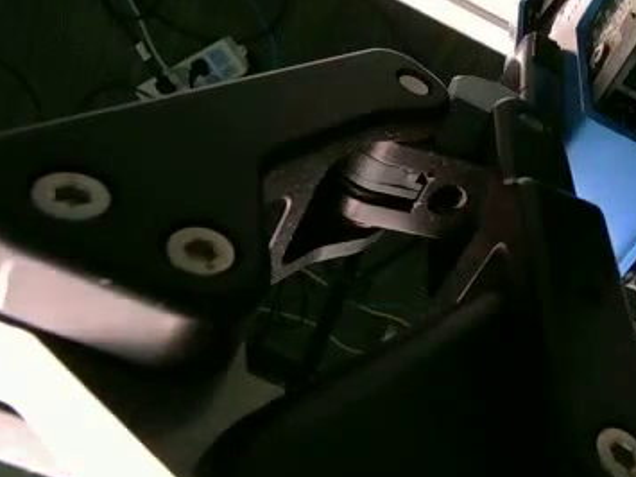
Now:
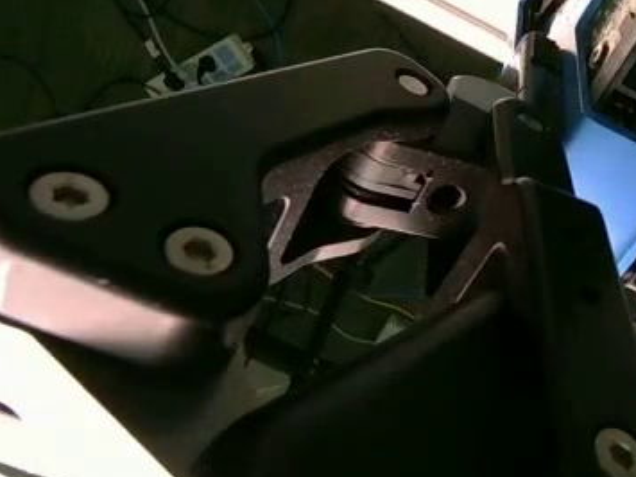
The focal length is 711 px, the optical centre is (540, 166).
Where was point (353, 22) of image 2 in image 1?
[352, 20]
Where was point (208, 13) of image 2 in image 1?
[201, 15]
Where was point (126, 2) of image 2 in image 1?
[116, 4]
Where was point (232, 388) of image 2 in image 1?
on the gripper
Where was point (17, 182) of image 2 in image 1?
on the gripper
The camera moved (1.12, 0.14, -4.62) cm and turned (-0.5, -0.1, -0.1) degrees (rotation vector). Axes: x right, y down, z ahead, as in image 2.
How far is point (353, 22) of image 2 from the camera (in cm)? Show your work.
In image 1: (352, 20)
Lens distortion: small
Corrected for the turn = (352, 20) rotated by (0.5, 0.1, 0.1) degrees = (353, 13)
Parallax in y = 13 - 22 = -9 px, too small to triangulate
Depth ≈ 135.8 cm
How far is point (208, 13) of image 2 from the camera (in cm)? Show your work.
In image 1: (201, 15)
Lens distortion: small
Corrected for the turn = (201, 15) rotated by (0.5, 0.1, 0.1) degrees = (202, 8)
Parallax in x = 202 - 208 = -6 px, too small to triangulate
Depth ≈ 135.4 cm
